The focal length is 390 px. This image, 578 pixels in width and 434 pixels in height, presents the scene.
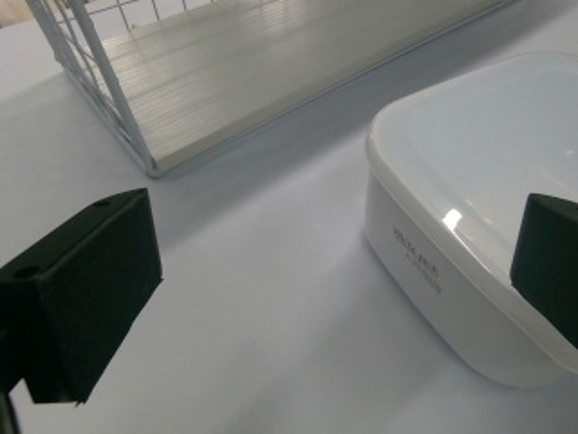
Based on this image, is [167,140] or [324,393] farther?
[167,140]

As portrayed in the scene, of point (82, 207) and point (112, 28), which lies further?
point (112, 28)

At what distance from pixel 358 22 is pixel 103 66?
0.202 m

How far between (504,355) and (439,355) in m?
0.029

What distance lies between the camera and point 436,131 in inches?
6.18

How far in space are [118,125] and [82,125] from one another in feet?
0.115

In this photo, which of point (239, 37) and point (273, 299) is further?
point (239, 37)

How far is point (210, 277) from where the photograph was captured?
18.7 centimetres

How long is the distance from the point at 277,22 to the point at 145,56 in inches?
4.14

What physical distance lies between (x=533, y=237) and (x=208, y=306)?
13.5cm

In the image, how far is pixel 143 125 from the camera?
23.9cm

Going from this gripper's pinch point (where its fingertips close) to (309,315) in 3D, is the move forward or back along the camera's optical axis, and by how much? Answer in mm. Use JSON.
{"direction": "forward", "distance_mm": 60}

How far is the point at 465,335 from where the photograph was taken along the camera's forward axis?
0.477ft

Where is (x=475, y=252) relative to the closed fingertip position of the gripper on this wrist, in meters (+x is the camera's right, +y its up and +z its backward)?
(0.042, -0.009, -0.007)

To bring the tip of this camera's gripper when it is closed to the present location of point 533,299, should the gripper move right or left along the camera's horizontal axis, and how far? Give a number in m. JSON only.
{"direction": "right", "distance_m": 0.039}

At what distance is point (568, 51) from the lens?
29.4 centimetres

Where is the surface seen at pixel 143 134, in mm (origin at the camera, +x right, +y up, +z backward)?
(-85, 48, -234)

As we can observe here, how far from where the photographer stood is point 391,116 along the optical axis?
0.156m

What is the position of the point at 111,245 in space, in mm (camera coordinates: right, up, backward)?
(-35, -6, -79)

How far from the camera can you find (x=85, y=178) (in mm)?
233

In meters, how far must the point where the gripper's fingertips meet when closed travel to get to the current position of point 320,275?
0.077

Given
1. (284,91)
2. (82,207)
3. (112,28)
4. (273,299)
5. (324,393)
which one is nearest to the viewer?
(324,393)

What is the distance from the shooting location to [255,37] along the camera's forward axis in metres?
0.300

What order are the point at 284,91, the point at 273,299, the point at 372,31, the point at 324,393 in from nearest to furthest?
the point at 324,393 → the point at 273,299 → the point at 284,91 → the point at 372,31

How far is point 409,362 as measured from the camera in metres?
0.156

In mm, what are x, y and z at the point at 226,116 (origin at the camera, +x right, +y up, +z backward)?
(-37, 60, -239)

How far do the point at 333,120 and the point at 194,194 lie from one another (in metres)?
0.102
